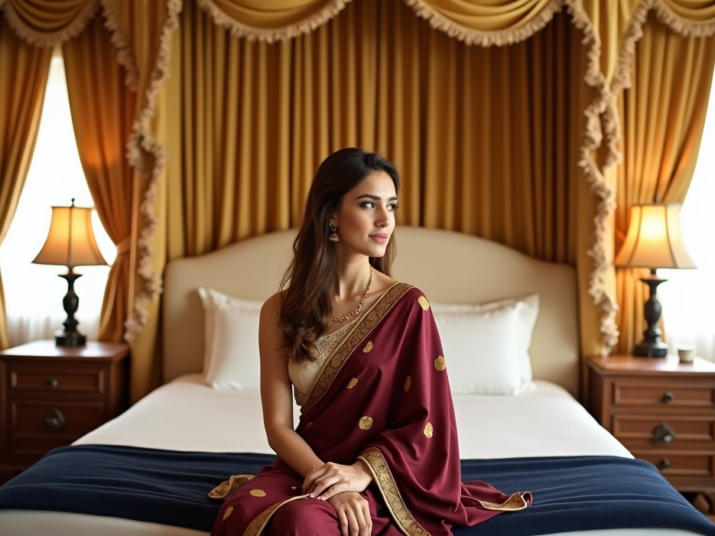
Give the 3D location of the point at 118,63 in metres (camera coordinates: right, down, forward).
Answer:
(-1.19, -1.02, 3.98)

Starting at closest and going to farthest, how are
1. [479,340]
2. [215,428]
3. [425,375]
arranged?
[425,375] → [215,428] → [479,340]

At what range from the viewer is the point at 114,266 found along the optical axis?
4030mm

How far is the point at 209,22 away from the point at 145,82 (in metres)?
0.52

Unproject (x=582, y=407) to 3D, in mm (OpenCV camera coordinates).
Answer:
(940, 582, 3334)

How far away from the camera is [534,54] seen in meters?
3.86

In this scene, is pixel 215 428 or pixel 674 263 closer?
pixel 215 428

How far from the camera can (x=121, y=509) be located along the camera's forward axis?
2130 millimetres

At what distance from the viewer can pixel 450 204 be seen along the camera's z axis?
3.94 meters

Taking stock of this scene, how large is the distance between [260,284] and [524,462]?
1.71m

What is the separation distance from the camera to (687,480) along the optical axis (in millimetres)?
3397

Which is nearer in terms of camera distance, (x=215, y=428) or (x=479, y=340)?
(x=215, y=428)

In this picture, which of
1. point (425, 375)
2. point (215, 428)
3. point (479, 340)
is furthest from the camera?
point (479, 340)

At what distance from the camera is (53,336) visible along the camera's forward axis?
4153mm

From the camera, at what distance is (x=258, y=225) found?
399cm

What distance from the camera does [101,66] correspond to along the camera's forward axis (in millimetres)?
3988

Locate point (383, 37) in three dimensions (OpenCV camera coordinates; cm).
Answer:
(13, -113, 391)

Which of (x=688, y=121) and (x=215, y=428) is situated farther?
(x=688, y=121)

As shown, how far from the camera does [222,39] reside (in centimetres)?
394

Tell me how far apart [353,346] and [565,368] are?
72.9 inches

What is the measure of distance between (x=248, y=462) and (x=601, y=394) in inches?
64.2

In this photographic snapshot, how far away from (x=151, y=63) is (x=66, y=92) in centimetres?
67

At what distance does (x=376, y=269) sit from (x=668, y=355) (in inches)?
78.2
